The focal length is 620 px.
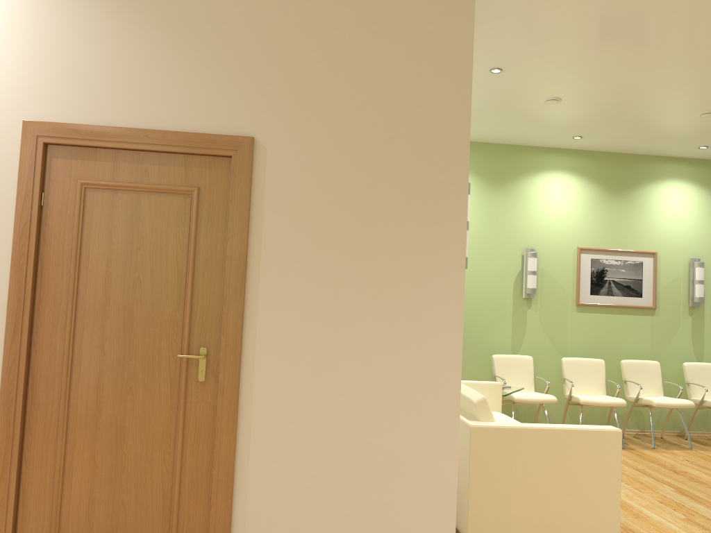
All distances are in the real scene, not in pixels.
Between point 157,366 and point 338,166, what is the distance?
124cm

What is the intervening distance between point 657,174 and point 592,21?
394cm

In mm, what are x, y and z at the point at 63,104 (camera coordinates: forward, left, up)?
(2805, 1330, 739)

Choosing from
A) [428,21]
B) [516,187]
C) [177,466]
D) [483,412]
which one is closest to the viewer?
[177,466]

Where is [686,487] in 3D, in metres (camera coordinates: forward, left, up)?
(5.05, -2.71, -1.81)

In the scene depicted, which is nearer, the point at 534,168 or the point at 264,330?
the point at 264,330

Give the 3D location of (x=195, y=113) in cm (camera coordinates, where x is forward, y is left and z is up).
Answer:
(286, 74, 71)

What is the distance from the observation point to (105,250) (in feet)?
9.18

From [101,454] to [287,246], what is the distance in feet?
4.09

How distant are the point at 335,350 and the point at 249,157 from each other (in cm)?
98

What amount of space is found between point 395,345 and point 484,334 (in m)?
4.46

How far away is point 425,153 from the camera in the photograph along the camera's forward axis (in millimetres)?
2966

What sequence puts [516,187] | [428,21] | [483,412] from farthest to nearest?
[516,187] > [483,412] > [428,21]

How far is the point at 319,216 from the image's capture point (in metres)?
2.90

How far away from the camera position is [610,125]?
21.1ft

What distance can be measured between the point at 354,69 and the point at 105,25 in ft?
3.82

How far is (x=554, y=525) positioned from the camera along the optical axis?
3359mm

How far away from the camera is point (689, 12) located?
3.97 meters

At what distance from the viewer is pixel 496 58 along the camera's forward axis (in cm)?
485

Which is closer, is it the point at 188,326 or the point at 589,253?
the point at 188,326

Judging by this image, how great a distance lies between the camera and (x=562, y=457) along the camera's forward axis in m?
3.39

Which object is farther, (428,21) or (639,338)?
(639,338)

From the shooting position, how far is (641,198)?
743 centimetres
